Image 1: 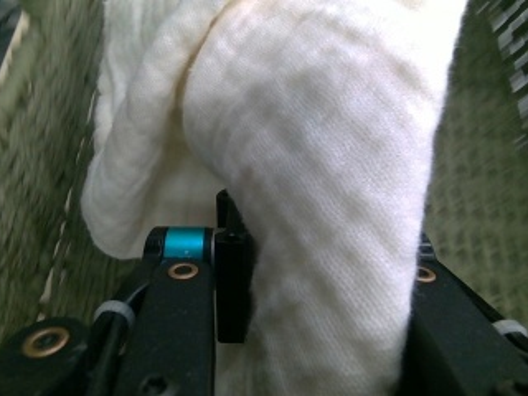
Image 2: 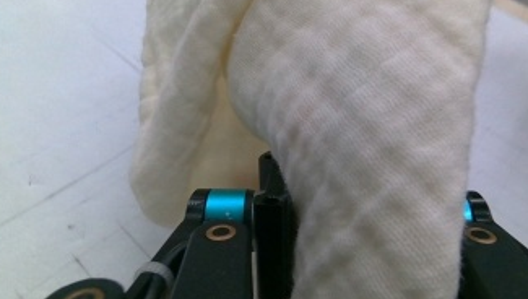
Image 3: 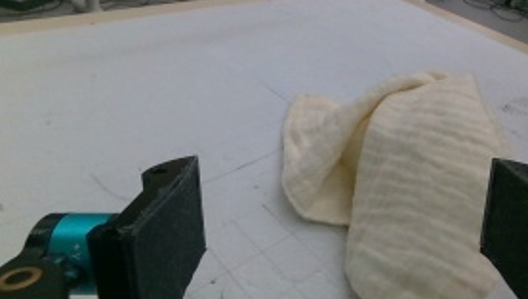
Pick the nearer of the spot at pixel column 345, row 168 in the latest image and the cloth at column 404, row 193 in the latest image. cloth at column 404, row 193 in the latest image
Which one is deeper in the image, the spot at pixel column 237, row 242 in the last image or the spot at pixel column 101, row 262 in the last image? spot at pixel column 237, row 242 in the last image
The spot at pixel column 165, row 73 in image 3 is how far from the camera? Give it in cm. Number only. 32.6
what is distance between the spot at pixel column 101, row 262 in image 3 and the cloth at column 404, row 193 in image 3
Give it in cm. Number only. 13.9
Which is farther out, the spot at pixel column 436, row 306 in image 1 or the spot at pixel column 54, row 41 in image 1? spot at pixel column 54, row 41 in image 1
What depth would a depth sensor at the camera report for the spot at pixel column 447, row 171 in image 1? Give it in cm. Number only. 20.4
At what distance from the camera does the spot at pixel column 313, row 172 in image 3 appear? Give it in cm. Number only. 22.6
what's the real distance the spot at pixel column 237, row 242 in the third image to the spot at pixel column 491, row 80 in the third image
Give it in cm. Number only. 31.6
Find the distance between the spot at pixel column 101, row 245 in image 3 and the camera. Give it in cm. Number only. 6.8
